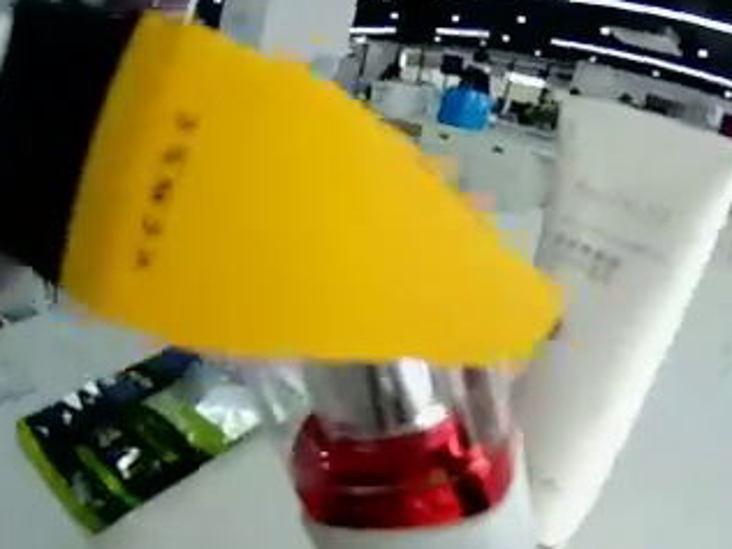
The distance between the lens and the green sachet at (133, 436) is 9.4 inches.
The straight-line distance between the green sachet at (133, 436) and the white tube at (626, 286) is 9.8 inches.
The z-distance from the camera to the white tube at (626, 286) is 4.8 inches.
